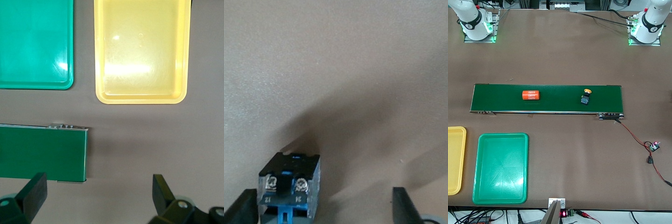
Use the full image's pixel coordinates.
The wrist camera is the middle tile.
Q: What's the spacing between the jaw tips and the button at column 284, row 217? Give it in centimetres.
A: Estimated at 4.0 centimeters.
